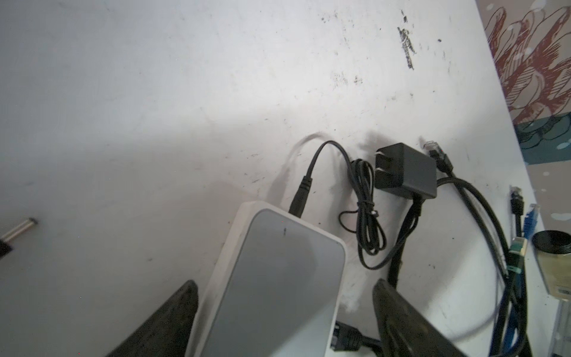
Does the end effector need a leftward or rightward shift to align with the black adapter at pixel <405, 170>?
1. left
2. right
2

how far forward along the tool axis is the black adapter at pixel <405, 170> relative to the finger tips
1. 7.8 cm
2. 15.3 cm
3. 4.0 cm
1

